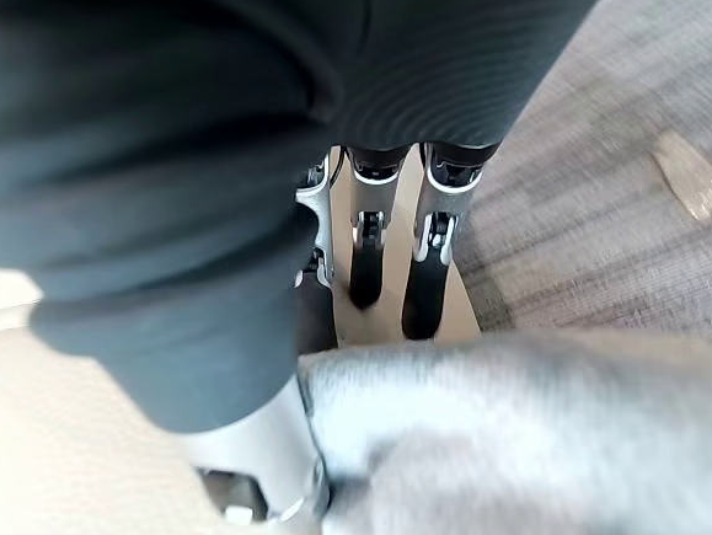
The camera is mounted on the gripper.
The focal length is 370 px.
What's the range from the camera to point 305,326, in millimeters? Number only. -> 132
So how far away from us is point 461,159 in this picture, in millimeters? Number only. -> 118
distance camera point 220,503
Report lengths in millimeters. Number only. -> 68
What's the range from the camera to point 540,498, in millimeters? Number only. -> 73
Find the distance between point 235,438 and the camera. Report lengths in millimeters. Number only. -> 66
distance camera point 568,458
Report lengths in millimeters. Number only. -> 74
From this vantage point, how far off is point 613,352, in millimeters? Number only. -> 85
